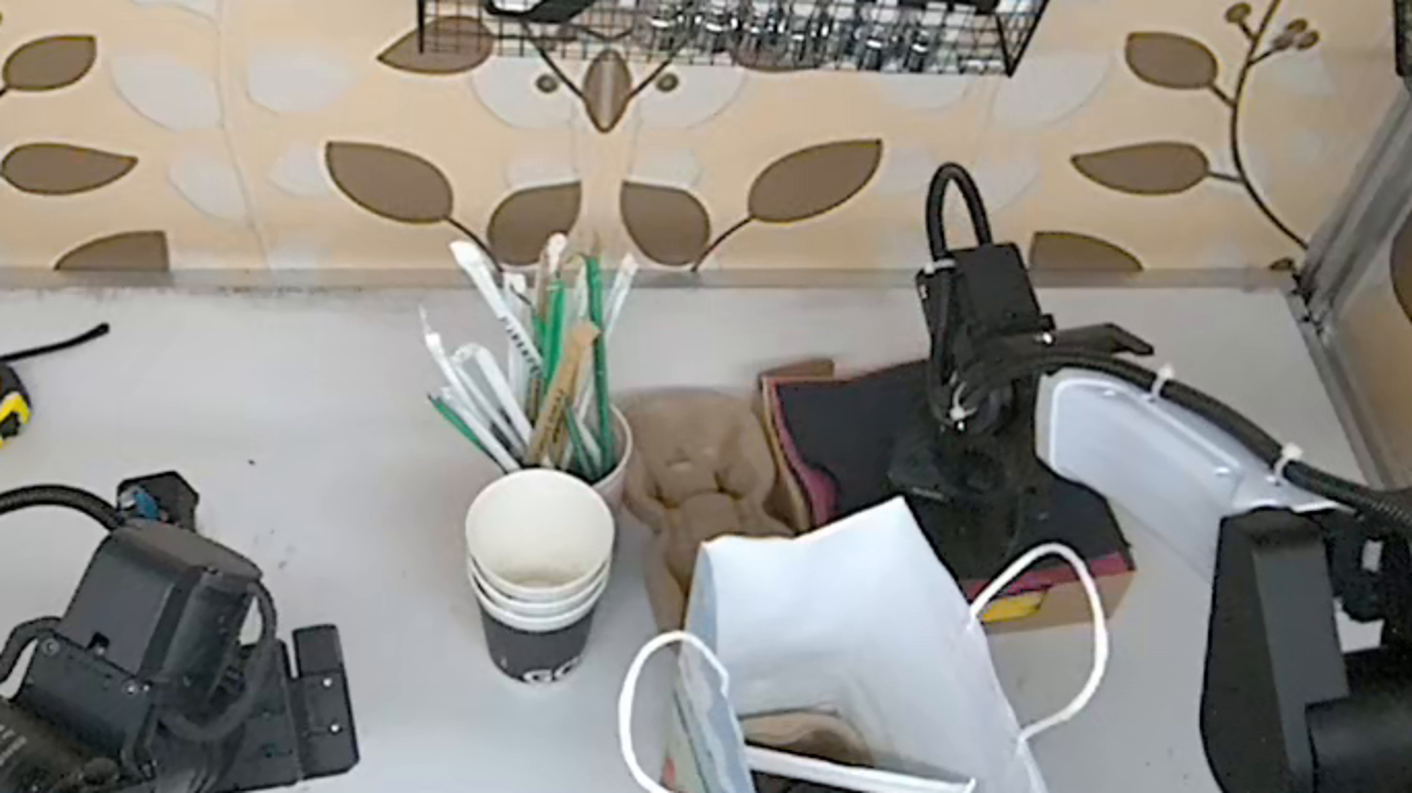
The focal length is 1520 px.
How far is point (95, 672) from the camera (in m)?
0.556
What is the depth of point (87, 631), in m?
0.560
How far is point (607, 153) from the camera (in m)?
1.168
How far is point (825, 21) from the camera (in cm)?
89.6
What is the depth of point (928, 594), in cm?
76.4
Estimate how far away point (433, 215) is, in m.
1.221
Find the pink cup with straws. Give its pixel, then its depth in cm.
(553, 402), 93.4 cm
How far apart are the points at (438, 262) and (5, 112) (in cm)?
43.6
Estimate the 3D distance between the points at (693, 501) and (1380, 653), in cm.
48.2
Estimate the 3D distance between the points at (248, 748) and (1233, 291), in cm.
92.8
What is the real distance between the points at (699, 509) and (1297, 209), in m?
0.581
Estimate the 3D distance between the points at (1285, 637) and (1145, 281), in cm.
73.3
